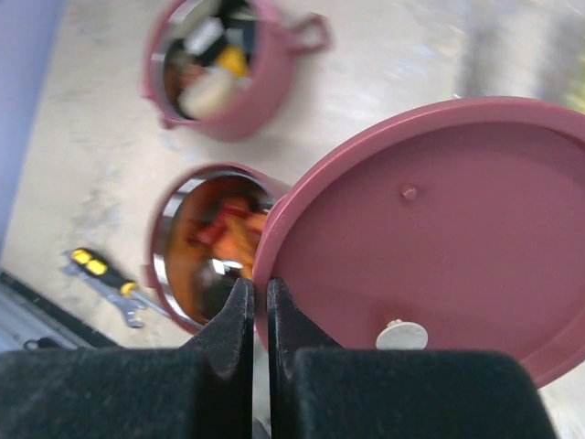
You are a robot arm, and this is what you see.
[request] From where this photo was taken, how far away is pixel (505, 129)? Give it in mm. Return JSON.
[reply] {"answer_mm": 125}
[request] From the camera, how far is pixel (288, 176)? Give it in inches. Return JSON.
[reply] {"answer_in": 15.8}
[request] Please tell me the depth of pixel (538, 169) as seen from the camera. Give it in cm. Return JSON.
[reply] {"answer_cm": 13.1}
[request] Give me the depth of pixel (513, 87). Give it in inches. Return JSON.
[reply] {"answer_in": 12.8}
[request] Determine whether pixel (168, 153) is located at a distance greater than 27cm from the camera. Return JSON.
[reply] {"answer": true}
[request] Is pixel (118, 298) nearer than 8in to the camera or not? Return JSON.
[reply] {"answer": false}
